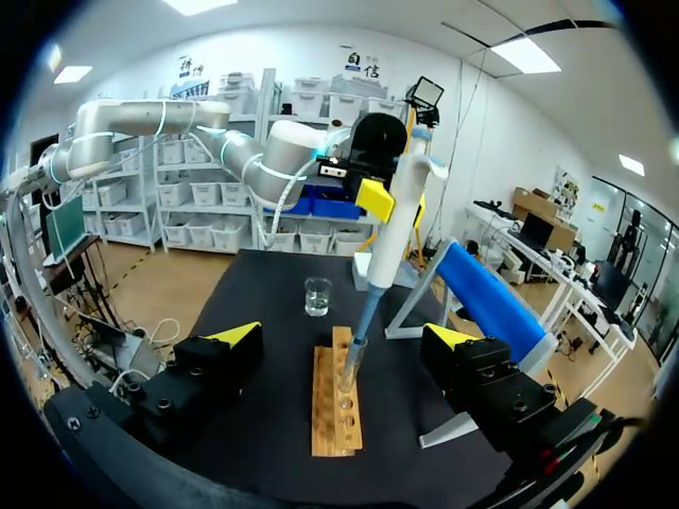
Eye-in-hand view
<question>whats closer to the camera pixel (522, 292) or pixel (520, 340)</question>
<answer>pixel (520, 340)</answer>
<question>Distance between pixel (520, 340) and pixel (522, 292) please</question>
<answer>2.91 m</answer>
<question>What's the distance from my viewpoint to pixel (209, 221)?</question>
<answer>2.03 m</answer>
